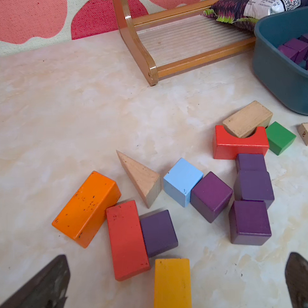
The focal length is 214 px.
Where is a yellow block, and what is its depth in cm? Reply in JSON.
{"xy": [172, 296], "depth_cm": 16.7}
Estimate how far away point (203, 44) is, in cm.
41.4
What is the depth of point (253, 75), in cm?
35.2
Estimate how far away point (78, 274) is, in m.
0.193
